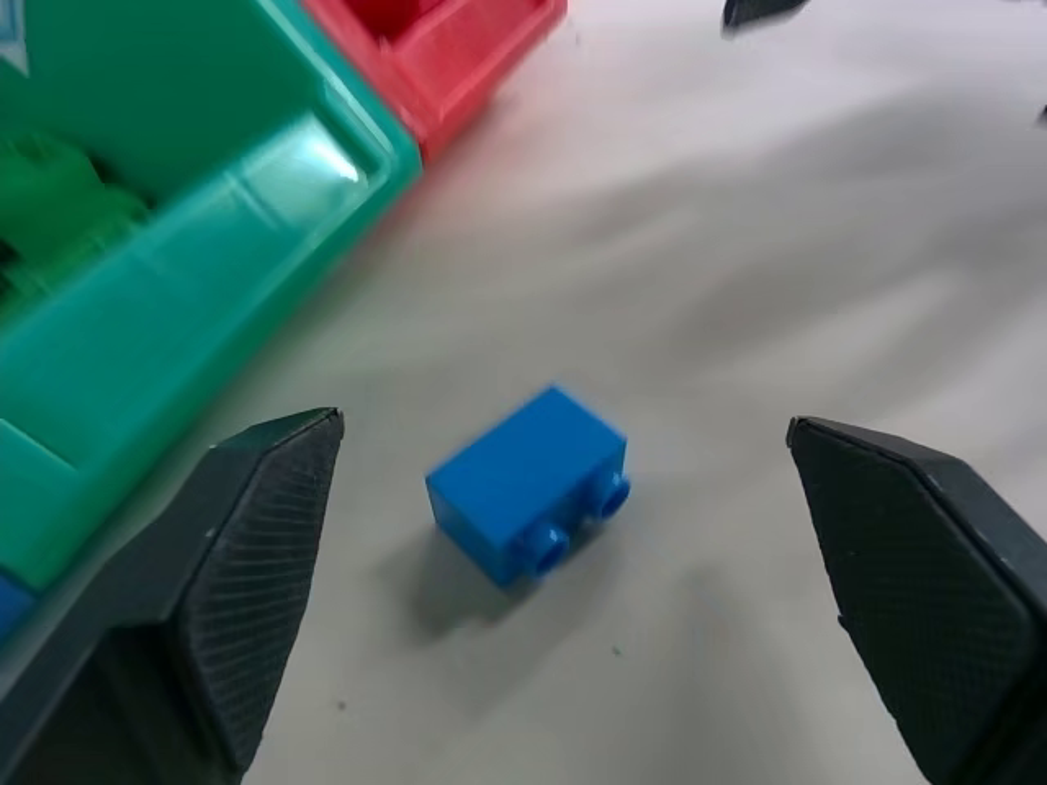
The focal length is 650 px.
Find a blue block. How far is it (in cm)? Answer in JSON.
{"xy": [540, 478], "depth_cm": 10.8}
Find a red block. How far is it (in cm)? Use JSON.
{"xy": [434, 58], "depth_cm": 17.7}
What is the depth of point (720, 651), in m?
0.104
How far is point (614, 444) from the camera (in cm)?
11.1
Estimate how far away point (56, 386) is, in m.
0.101
